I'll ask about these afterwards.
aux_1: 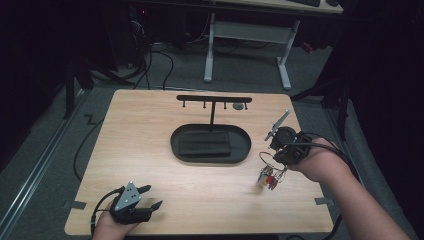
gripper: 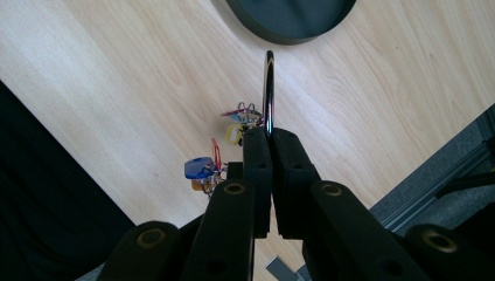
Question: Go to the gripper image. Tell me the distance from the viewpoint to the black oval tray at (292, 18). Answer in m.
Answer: 0.290

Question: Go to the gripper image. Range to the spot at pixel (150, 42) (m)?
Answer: 0.266

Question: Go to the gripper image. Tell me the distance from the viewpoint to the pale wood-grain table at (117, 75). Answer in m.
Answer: 0.263

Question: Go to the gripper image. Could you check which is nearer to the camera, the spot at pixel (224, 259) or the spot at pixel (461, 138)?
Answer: spot at pixel (224, 259)

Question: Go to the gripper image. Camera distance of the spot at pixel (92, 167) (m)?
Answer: 0.269

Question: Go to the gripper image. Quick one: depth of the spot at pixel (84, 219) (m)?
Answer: 0.323

